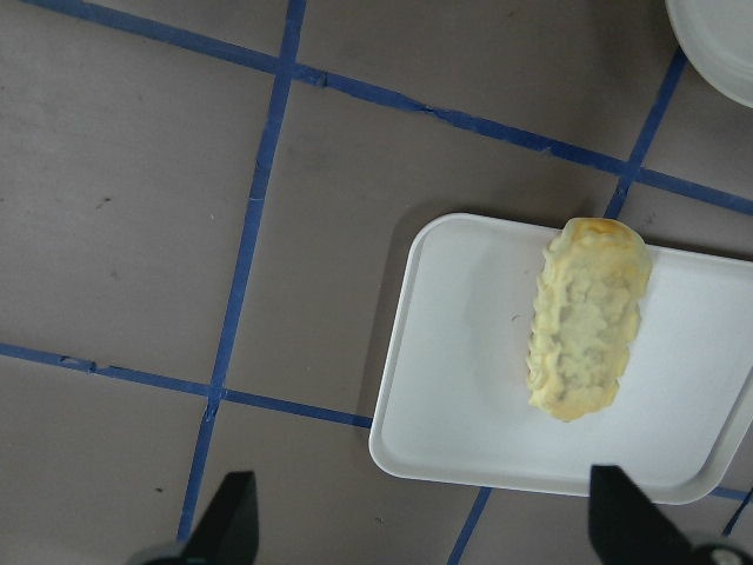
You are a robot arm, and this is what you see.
How far above or below the gripper's pointing line is the bread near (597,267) in the wrist camera image?
Answer: Up: 4.7 centimetres.
How far forward, along the gripper's axis, is the bread from the tips of the jaws?
Answer: 18.4 centimetres.
need to line the fingers up with the bread, which way, left or right?
Answer: Right.
